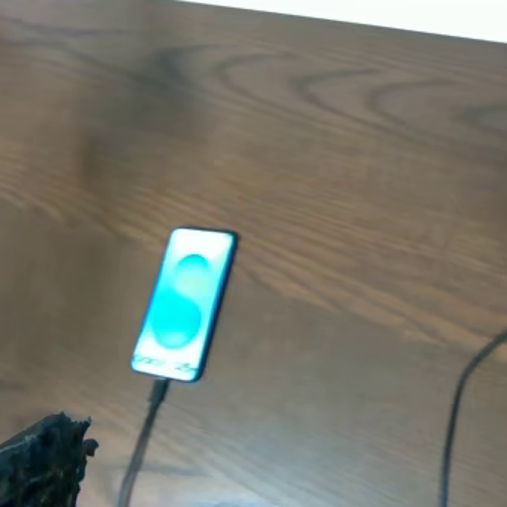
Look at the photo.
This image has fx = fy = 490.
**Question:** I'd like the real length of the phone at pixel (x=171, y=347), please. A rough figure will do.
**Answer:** 0.16 metres

